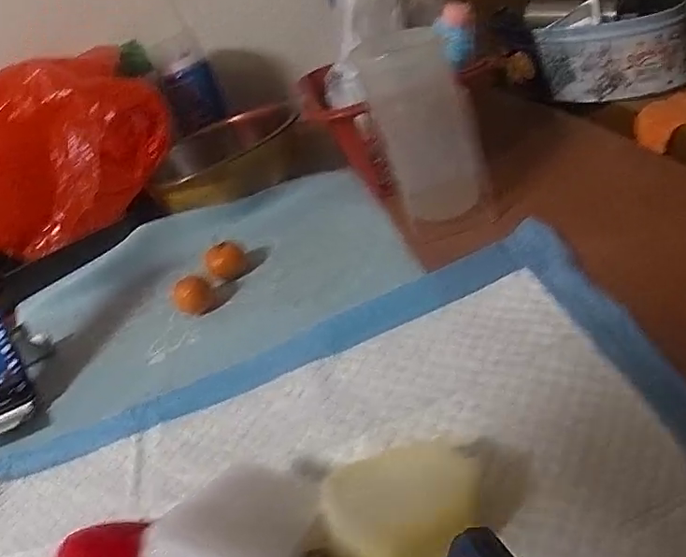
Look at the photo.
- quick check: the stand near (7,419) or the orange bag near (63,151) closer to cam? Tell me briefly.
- Pretty sure it's the stand.
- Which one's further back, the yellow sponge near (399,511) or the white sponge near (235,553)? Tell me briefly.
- The yellow sponge, by depth.
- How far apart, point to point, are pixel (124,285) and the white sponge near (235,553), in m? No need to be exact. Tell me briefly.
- Approximately 0.43 m.
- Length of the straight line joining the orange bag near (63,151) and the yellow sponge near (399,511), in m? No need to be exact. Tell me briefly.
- 0.51 m or so.
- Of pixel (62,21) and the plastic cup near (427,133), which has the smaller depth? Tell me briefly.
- The plastic cup near (427,133), it seems.
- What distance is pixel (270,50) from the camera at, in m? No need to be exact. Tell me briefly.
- It's roughly 0.79 m from the lens.
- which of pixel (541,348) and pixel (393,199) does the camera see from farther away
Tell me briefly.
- Probably pixel (393,199).
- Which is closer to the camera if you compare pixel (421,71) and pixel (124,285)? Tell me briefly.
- It looks like pixel (421,71) is nearer.
